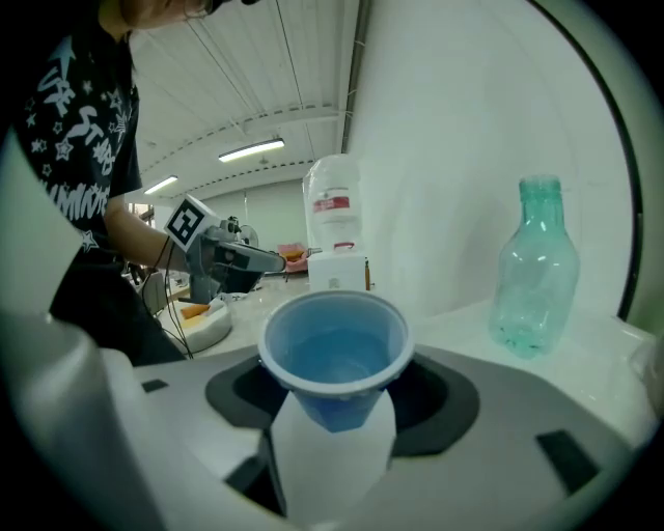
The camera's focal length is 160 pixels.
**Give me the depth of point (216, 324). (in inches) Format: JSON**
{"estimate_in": 53.6}

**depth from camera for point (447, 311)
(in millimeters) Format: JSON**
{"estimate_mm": 510}

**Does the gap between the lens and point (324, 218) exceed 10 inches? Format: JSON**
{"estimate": true}

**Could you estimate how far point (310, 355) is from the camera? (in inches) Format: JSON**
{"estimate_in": 4.4}

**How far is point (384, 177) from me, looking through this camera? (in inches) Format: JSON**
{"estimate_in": 41.7}

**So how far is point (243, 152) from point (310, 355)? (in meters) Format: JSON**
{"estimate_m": 3.300}

